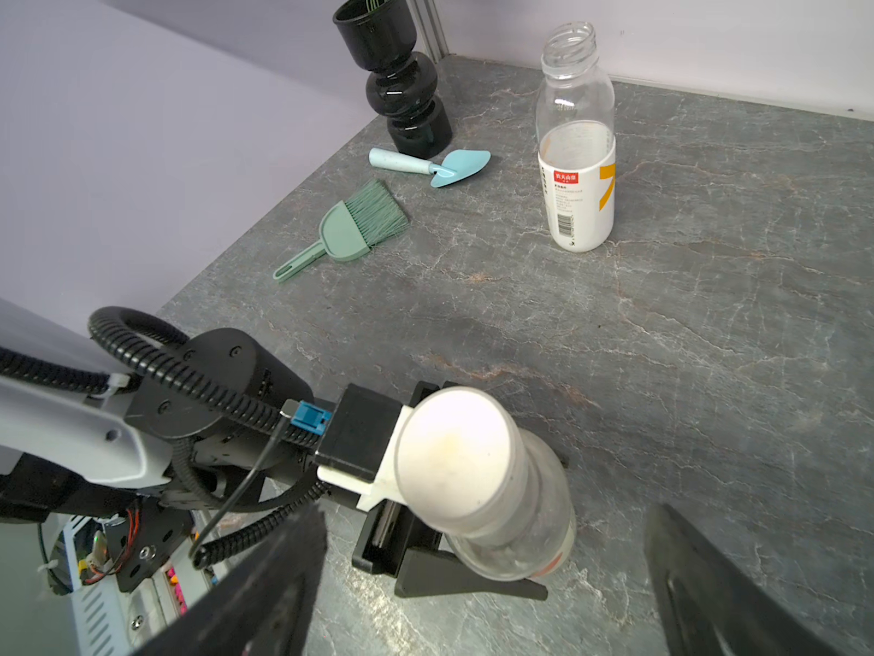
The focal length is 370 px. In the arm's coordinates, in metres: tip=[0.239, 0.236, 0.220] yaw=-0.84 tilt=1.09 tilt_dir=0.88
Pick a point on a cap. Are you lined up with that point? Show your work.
Cap: at (455, 454)
Spot straight below the gripper: (559, 569)
Gap right in the picture: about -0.012 m
Gap up in the picture: about 0.020 m
Picture right, in the arm's axes = (cos(yaw), sin(yaw)) = (cos(-0.84), sin(-0.84)) = (0.667, -0.745)
Picture up, in the arm's axes = (-sin(yaw), cos(yaw)) = (0.745, 0.667)
Move = gap right * picture right + gap up * picture up = -0.012 * (0.667, -0.745) + 0.020 * (0.745, 0.667) = (0.007, 0.022) m
New position = tip + move = (0.239, 0.236) + (0.007, 0.022) = (0.246, 0.258) m
Length of the move = sqrt(0.007^2 + 0.022^2) = 0.023 m
Lined up (within 0.02 m)? 0.023 >= 0.02, so no
